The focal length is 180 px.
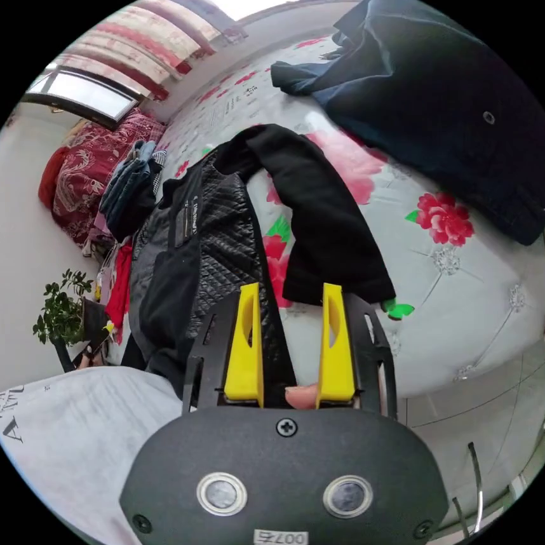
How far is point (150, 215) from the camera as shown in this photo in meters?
0.604

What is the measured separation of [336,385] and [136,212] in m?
0.883

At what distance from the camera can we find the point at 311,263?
232 mm

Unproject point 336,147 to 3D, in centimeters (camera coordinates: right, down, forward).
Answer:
(11.2, -22.8, 26.9)

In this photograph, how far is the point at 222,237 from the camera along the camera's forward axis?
1.048 feet

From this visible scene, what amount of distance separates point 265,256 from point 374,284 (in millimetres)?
167

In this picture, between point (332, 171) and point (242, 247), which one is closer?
point (332, 171)

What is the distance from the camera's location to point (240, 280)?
11.12 inches

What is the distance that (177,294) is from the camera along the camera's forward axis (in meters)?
0.357

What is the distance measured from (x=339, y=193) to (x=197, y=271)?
0.959ft

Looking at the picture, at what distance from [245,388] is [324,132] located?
16.43 inches

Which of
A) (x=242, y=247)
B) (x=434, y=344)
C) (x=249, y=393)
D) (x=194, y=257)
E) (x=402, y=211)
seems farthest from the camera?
(x=194, y=257)

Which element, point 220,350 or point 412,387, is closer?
point 220,350

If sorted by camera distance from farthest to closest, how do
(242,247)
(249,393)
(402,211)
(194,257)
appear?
(194,257), (242,247), (402,211), (249,393)

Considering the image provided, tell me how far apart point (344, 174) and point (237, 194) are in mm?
194

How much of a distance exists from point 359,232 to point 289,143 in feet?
0.714

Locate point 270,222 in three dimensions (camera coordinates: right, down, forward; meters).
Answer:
(-0.003, -0.084, 0.297)

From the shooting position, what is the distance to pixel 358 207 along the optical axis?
22.8 centimetres

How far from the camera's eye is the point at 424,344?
0.479 ft

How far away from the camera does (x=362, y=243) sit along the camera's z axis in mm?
198

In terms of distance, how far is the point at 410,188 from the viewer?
193mm

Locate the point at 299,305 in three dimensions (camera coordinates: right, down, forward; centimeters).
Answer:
(3.7, 4.4, 23.8)

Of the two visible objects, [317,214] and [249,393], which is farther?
[317,214]
